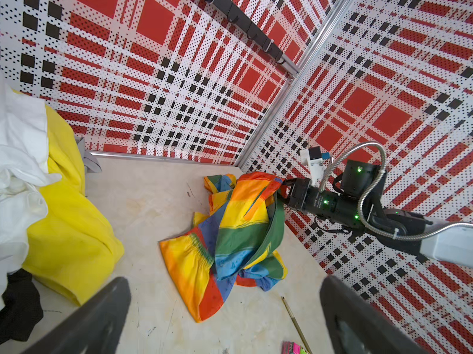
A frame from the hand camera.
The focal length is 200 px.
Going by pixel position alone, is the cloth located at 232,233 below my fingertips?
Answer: no
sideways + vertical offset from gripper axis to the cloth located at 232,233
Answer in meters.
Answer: right 0.023 m, down 0.196 m
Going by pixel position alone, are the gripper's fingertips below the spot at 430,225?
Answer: yes
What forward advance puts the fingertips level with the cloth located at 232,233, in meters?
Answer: roughly 0.253 m
